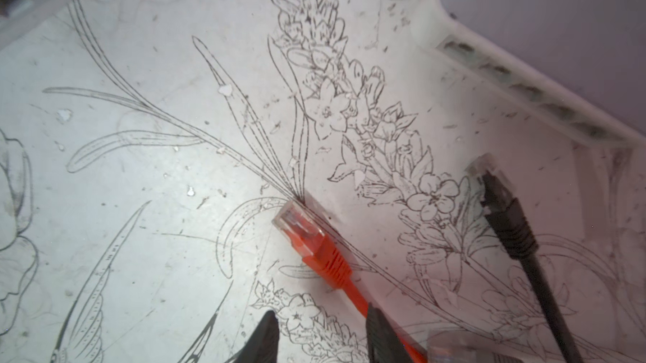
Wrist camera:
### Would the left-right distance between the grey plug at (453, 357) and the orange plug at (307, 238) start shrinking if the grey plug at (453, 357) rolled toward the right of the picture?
no

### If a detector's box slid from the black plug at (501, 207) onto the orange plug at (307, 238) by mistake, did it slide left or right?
left

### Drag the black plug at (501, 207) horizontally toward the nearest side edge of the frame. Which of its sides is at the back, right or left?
left

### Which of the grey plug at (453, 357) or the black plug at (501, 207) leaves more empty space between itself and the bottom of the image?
the black plug

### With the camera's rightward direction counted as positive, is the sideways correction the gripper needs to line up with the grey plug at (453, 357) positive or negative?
positive

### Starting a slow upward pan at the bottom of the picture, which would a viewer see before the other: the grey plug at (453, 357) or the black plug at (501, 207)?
the grey plug

